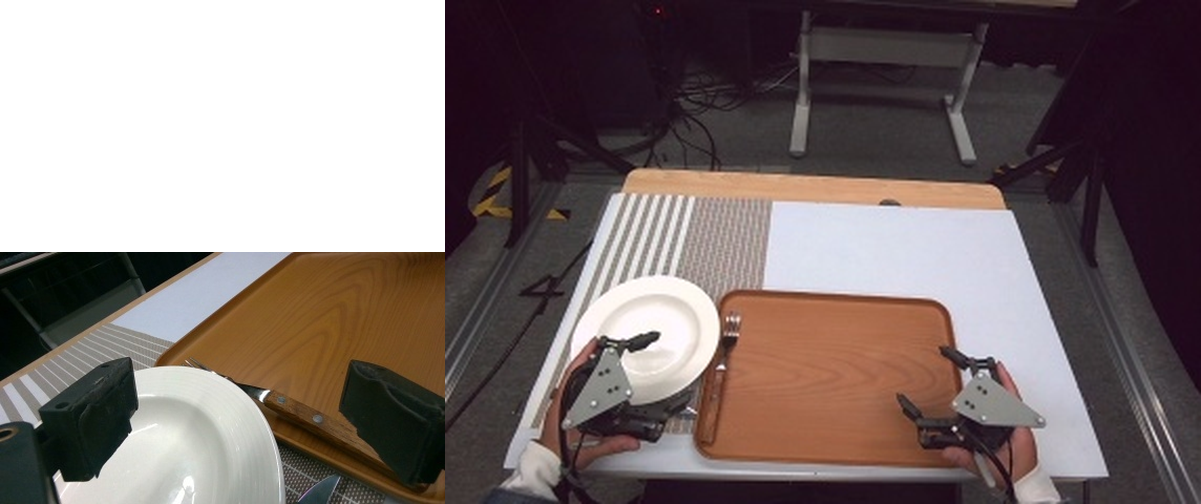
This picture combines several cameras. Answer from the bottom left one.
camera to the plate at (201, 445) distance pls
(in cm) 16.3 centimetres
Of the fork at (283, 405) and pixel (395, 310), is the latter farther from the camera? yes
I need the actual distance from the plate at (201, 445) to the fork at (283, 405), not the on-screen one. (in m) 0.065 metres
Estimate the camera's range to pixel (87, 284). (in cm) 160.2 centimetres
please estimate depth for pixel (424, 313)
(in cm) 22.0 centimetres
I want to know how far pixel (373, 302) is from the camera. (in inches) 10.1 inches
